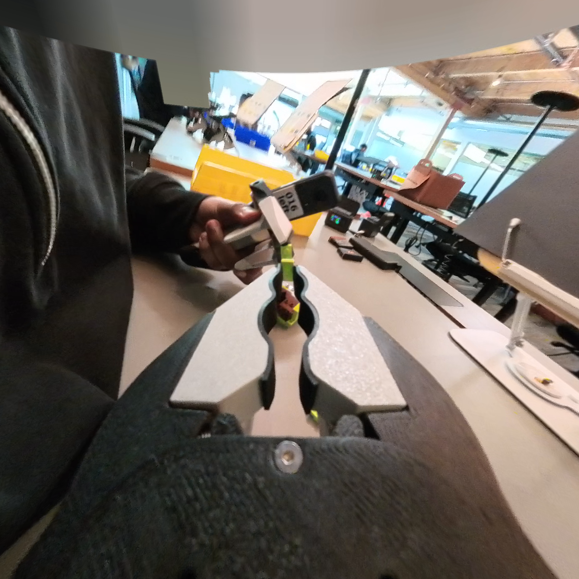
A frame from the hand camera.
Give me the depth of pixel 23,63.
4.9 inches.
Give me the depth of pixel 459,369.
13.6 inches.
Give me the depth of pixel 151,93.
69.3 inches.
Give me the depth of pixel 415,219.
82.0 inches.
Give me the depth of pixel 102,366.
7.0 inches.
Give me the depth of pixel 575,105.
85.0 inches.
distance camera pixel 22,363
5.4 inches.
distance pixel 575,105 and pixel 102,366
147.2 inches.
